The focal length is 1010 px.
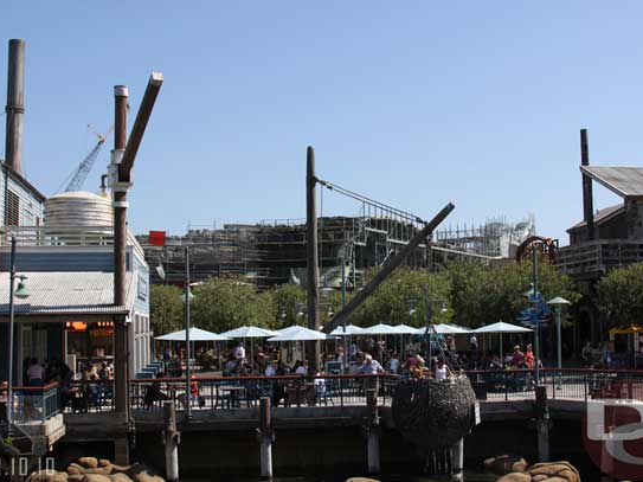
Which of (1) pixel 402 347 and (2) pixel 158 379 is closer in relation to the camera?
(2) pixel 158 379

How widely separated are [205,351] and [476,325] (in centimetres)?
1782

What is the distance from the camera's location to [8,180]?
35.1 metres

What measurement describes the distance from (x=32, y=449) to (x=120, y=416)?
2989 mm

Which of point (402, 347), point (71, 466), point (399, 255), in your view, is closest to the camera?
point (71, 466)

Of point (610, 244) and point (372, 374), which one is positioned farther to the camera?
point (610, 244)

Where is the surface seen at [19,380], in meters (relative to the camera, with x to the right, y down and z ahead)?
(-7.94, 3.67, 26.78)

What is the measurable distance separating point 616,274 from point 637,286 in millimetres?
1665

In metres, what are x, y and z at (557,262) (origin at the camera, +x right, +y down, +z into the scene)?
(13.74, 1.24, 58.95)

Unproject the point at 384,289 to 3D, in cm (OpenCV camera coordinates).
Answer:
(355, 274, 5727)

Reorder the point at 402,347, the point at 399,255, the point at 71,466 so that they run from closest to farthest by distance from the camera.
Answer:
the point at 71,466
the point at 399,255
the point at 402,347

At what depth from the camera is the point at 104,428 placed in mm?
25999

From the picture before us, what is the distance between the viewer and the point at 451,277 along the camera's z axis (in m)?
62.7

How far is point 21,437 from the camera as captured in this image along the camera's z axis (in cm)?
2363

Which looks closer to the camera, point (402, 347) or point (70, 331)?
point (70, 331)

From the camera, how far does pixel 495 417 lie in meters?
28.0

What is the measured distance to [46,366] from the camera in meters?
32.5

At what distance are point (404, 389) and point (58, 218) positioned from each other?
55.3 ft

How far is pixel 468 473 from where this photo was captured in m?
28.0

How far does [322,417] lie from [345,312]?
22.4ft

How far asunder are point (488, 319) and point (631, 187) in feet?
35.3

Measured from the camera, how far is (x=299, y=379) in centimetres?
2807

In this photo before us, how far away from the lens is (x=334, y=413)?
27701mm
